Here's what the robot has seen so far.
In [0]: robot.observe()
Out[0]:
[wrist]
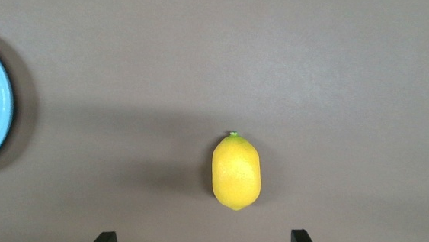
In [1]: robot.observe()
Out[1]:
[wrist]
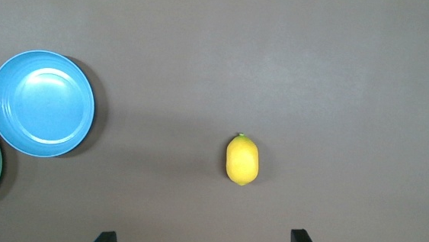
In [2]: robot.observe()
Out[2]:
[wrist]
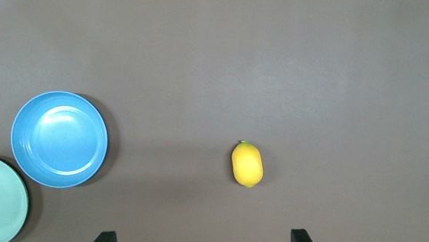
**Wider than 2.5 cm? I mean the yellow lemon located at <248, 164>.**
Yes.

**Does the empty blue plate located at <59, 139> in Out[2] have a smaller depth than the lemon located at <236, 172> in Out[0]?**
No.

